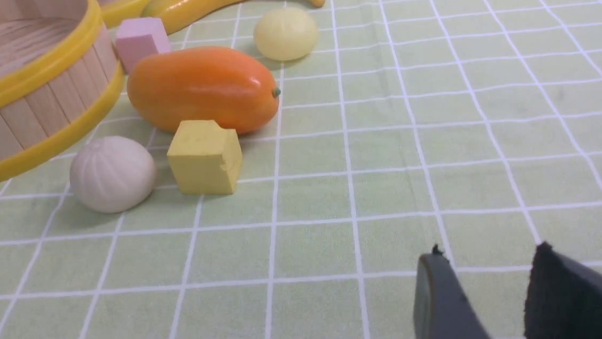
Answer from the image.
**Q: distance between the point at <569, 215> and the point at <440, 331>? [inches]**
8.4 inches.

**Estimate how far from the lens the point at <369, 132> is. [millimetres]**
327 millimetres.

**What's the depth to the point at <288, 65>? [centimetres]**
40.2 centimetres.

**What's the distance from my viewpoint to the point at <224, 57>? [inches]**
12.7 inches.

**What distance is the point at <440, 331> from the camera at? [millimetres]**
85 millimetres.

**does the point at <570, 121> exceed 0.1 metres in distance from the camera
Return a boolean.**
True

